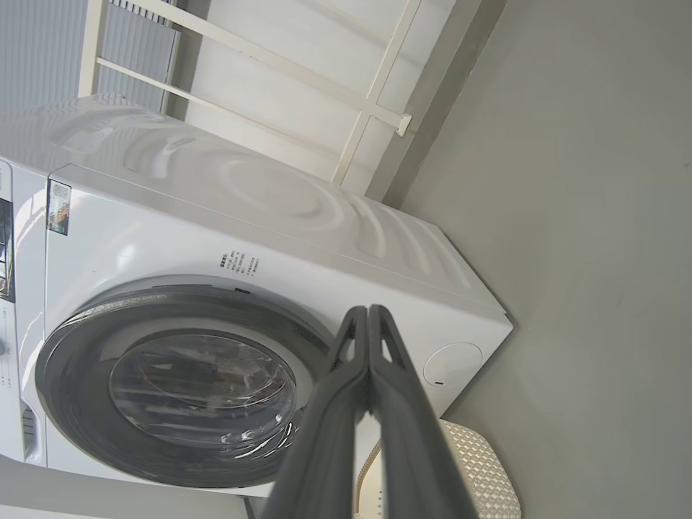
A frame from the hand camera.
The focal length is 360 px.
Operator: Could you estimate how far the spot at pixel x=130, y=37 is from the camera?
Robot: 37.6 in.
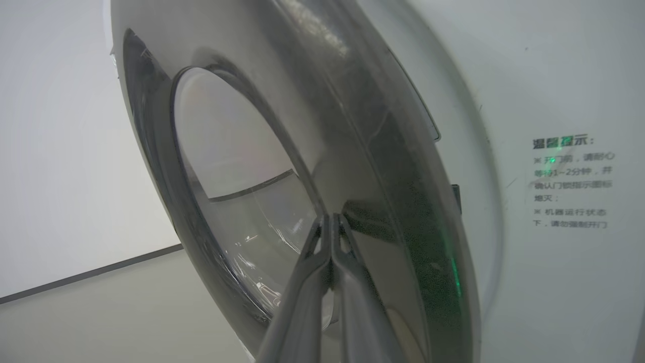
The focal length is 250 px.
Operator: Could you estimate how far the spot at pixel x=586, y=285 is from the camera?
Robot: 4.1 in.
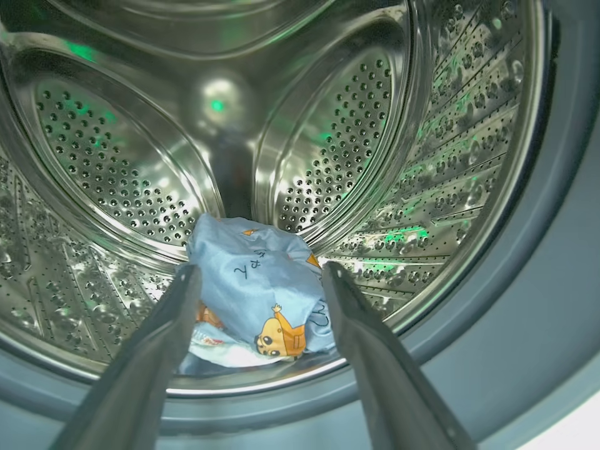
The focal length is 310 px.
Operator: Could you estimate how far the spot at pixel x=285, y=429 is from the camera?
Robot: 7.3 in.
